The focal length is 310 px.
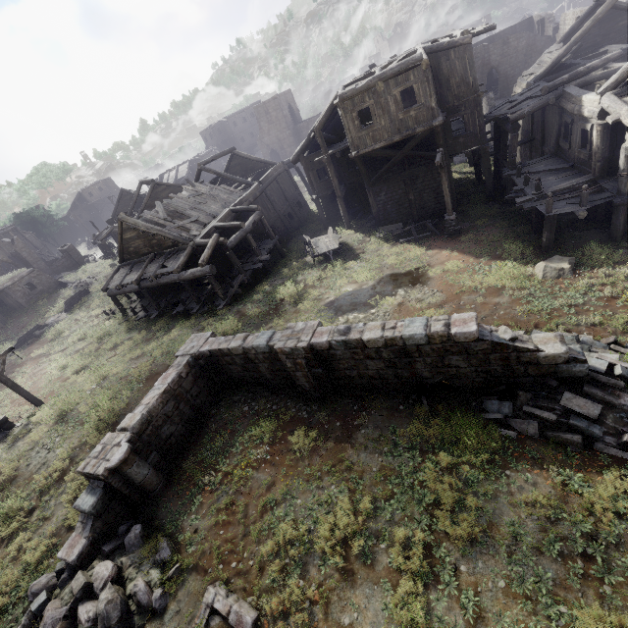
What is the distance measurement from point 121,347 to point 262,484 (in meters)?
15.7

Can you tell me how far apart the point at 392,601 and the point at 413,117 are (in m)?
19.7

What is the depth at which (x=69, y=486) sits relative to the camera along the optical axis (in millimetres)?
11523

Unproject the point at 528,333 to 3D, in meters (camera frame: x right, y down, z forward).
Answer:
(7.04, 0.63, 10.30)

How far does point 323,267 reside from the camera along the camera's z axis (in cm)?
1998

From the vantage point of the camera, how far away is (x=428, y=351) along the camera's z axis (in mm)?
8750

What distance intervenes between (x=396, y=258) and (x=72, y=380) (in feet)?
67.0

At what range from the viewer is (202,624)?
266 inches

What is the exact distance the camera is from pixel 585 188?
12258 mm

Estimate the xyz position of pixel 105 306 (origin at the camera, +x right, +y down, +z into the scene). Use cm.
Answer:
(-1857, -66, 2797)

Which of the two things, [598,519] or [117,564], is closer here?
[598,519]

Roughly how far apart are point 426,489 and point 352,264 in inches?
546

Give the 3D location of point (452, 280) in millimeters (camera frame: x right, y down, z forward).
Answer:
(6446, -1572, 14578)

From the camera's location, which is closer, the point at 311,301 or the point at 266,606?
the point at 266,606

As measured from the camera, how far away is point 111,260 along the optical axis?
39031mm

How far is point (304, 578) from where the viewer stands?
688 cm

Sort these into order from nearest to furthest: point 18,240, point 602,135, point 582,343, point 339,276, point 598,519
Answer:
point 598,519 → point 582,343 → point 602,135 → point 339,276 → point 18,240

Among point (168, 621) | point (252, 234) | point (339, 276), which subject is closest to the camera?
point (168, 621)

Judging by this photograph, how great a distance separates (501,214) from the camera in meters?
18.6

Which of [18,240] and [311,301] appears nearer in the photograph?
[311,301]

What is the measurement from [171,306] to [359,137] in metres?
16.5

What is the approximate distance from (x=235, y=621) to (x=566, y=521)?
697cm

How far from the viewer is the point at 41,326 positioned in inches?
1062
